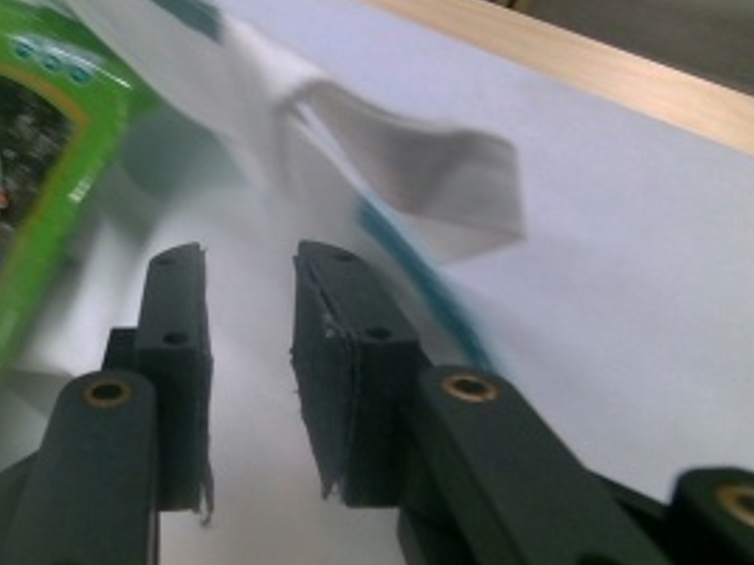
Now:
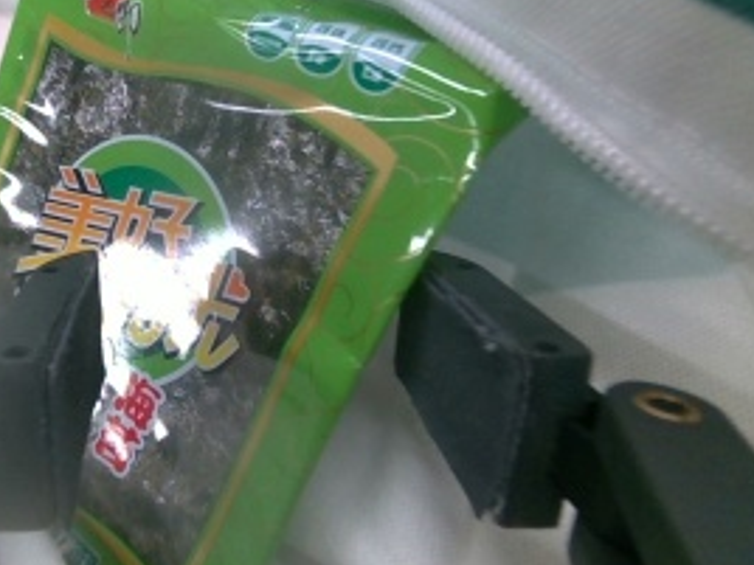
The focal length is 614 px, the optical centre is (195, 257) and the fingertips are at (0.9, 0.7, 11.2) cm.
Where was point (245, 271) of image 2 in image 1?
[3, 188]
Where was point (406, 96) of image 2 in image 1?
[96, 87]
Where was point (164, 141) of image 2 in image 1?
out of view
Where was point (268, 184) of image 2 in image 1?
[20, 133]
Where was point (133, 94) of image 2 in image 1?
out of view
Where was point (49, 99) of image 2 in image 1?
out of view
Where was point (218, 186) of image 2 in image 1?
out of view
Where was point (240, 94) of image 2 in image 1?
[7, 79]
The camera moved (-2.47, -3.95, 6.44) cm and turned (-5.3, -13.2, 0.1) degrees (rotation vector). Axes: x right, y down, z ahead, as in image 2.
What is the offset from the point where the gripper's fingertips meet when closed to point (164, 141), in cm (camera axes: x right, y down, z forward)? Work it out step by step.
In image 1: out of view, so can't triangulate
Depth ≈ 11.7 cm
Right of the camera = (x - centre x) · depth / focal length = (164 - 195) · 11.7 / 614 = -0.6 cm
Down from the camera = (y - centre y) · depth / focal length = (141 - 257) · 11.7 / 614 = -2.2 cm
From the fingertips = (right, down, depth) - fingertips = (-0.6, -2.2, 11.7) - (0.9, 0.7, 11.2) = (-1.5, -2.9, 0.5) cm
Between the fingers? no
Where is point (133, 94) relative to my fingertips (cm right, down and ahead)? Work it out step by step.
In image 1: out of view, so can't triangulate
Depth ≈ 12.0 cm
Right of the camera = (x - centre x) · depth / focal length = (133 - 195) · 12.0 / 614 = -1.2 cm
Down from the camera = (y - centre y) · depth / focal length = (94 - 257) · 12.0 / 614 = -3.2 cm
From the fingertips = (right, down, depth) - fingertips = (-1.2, -3.2, 12.0) - (0.9, 0.7, 11.2) = (-2.1, -3.9, 0.8) cm
Between the fingers? no
